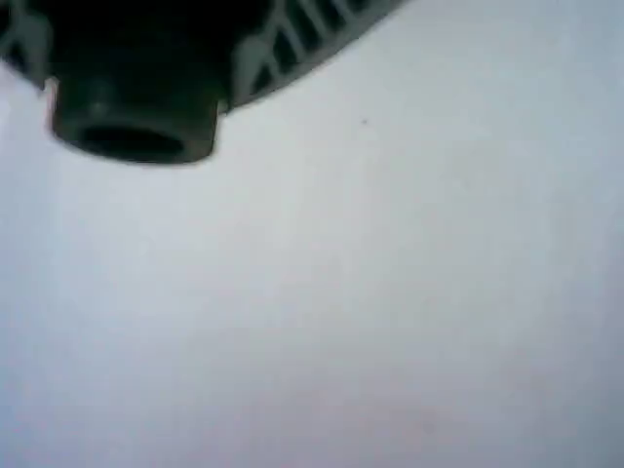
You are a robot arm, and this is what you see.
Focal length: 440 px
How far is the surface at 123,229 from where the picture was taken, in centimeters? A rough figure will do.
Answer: 26
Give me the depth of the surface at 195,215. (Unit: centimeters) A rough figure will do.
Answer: 26
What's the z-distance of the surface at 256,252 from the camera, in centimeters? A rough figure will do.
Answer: 25
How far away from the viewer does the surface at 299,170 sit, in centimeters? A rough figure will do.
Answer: 25
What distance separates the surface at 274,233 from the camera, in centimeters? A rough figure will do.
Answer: 25
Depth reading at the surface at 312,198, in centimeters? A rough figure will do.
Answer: 25
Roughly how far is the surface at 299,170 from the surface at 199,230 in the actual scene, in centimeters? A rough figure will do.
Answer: 7
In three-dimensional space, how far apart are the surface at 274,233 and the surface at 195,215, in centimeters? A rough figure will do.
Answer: 5
